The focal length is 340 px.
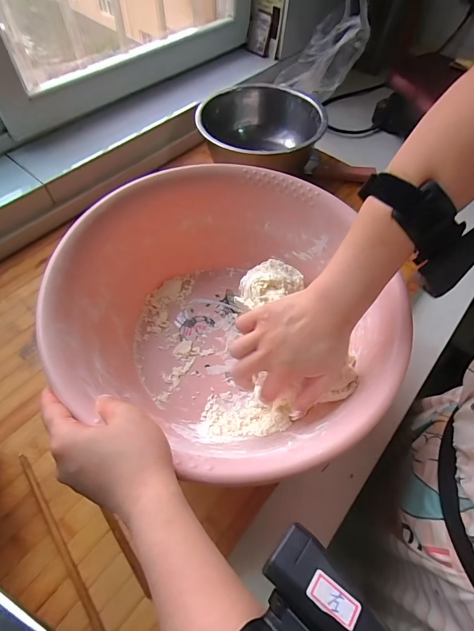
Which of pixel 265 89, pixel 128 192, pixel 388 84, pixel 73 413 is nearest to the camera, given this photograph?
pixel 73 413

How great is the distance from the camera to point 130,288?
1.463ft

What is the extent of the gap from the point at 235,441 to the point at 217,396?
6.3cm

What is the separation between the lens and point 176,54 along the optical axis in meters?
0.668

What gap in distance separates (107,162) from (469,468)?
0.620 meters

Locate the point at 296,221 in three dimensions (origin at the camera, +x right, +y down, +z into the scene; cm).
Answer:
(8.2, -12.8, 46.3)

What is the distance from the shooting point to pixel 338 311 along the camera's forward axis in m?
0.291

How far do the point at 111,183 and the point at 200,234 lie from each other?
0.723ft

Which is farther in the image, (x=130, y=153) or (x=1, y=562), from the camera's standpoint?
(x=130, y=153)

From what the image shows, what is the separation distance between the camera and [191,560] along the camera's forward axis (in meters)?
0.182

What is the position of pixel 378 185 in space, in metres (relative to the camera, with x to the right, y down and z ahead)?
(0.119, -0.110, 0.285)

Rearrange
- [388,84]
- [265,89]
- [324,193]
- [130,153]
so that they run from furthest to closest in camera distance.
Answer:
[388,84] → [265,89] → [130,153] → [324,193]

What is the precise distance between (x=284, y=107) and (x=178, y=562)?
782mm

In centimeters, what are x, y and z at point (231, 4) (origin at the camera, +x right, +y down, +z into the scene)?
(-1.4, -82.2, 89.3)

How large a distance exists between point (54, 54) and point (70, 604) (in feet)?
3.620

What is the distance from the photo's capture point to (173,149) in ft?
2.062

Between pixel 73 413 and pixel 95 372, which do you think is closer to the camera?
pixel 73 413

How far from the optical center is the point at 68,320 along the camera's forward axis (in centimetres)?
32.6

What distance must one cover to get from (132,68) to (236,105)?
0.204 m

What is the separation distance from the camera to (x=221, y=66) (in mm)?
768

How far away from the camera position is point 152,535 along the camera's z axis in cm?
19.0

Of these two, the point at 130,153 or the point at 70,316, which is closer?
the point at 70,316

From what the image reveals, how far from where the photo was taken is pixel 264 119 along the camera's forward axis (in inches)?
28.08
